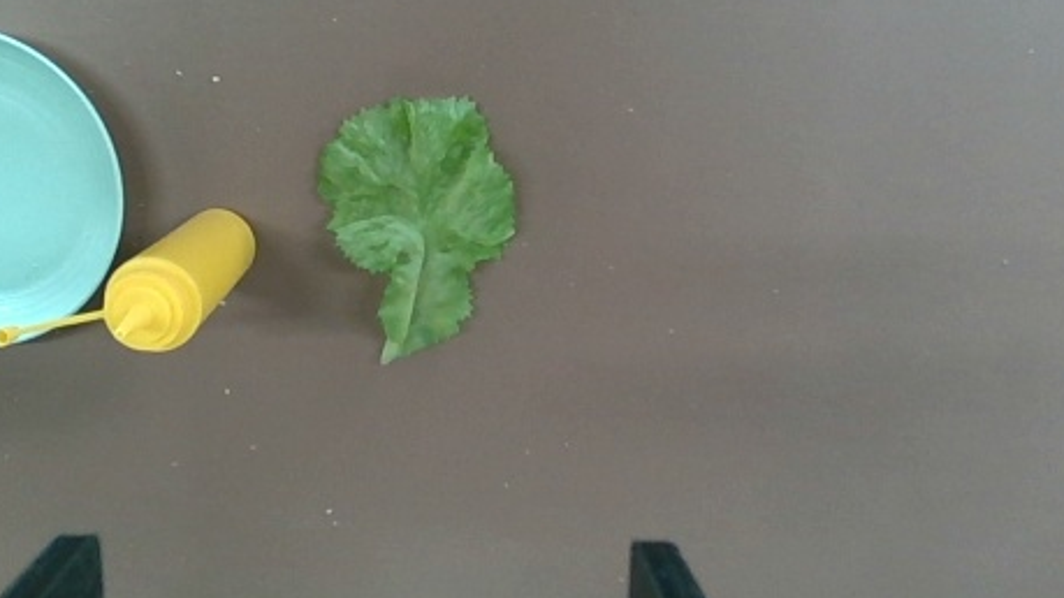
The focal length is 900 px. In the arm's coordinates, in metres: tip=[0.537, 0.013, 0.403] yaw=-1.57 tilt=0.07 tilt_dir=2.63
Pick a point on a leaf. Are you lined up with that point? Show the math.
Leaf: at (416, 186)
Spot straight below the gripper: (433, 220)
Error right in the picture ≈ -0.011 m
Error up in the picture ≈ 0.021 m
Picture right, in the arm's axes = (cos(yaw), sin(yaw)) = (cos(-1.57), sin(-1.57)) = (0.001, -1.000)
Picture up, in the arm's axes = (-sin(yaw), cos(yaw)) = (1.000, 0.001)
Move = error right * picture right + error up * picture up = -0.011 * (0.001, -1.000) + 0.021 * (1.000, 0.001) = (0.021, 0.011) m
Goal = tip + move = (0.537, 0.013) + (0.021, 0.011) = (0.558, 0.024) m
Length of the move = sqrt(0.021^2 + 0.011^2) = 0.024 m
Lined up (within 0.02 m)? 0.024 >= 0.02, so no
